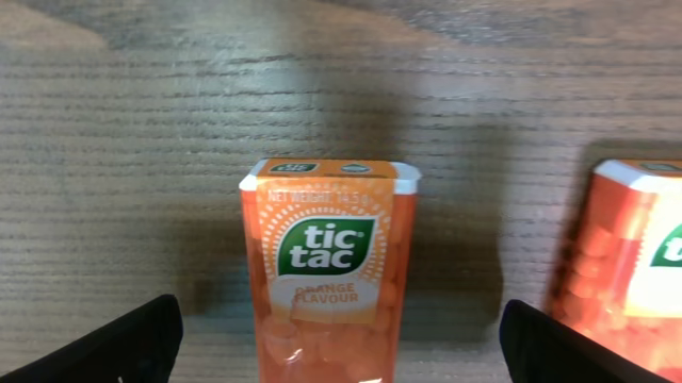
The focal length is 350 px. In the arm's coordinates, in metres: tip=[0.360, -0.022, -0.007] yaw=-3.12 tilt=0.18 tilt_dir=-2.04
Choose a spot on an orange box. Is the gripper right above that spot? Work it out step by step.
Orange box: pixel (327, 206)
Going straight down, the gripper lands at: (334, 319)
Gap right in the image ≈ -0.001 m
Gap up in the image ≈ 0.038 m
Image right, in the arm's axes = (cos(yaw), sin(yaw)) = (cos(-3.12), sin(-3.12)) = (-1.000, -0.022)
Image up, in the arm's axes = (-sin(yaw), cos(yaw)) = (0.022, -1.000)
Move = gap right * image right + gap up * image up = -0.001 * (-1.000, -0.022) + 0.038 * (0.022, -1.000) = (0.002, -0.038) m
New position = tip + move = (0.360, -0.022) + (0.002, -0.038) = (0.362, -0.060) m
Length of the move = sqrt(0.002^2 + (-0.038)^2) = 0.038 m
Lined up (within 0.02 m)? 0.038 >= 0.02, so no
